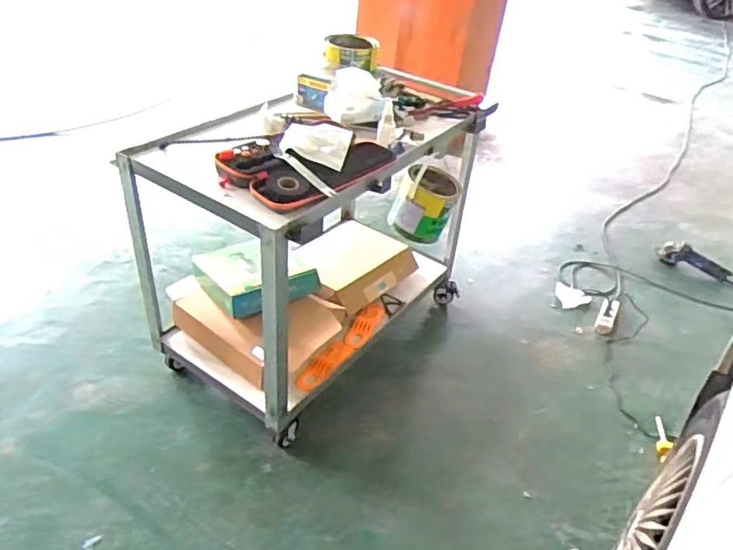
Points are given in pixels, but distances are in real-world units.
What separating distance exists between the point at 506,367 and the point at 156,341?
3.728 feet

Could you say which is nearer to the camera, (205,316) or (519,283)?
(205,316)

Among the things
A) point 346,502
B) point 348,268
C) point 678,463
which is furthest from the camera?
point 348,268

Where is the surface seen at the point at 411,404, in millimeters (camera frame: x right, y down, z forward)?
(132, 384, 1731)

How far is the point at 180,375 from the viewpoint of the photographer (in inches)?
66.66

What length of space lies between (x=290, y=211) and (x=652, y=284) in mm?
1767

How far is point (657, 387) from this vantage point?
5.964ft

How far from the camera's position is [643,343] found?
2.030 m

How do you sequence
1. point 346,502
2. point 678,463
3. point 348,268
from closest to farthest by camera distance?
point 678,463 → point 346,502 → point 348,268

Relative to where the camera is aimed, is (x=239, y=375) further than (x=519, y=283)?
No

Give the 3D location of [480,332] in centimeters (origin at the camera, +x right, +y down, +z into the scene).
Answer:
(40.1, 20.1, 205.6)

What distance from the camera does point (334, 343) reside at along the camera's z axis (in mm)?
1705

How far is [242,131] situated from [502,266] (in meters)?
1.235

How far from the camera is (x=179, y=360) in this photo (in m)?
1.693

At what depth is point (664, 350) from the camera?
201.4cm

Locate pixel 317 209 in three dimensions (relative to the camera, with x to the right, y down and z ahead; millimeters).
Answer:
(-102, -136, 1211)

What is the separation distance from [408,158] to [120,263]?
132.3 centimetres

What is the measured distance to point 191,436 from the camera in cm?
157.1

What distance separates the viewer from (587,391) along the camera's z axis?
182.5 centimetres

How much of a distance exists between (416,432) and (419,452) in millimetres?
57

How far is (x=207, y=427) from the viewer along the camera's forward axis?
62.51 inches

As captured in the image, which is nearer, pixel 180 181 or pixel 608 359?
pixel 180 181

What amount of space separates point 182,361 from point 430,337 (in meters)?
0.852
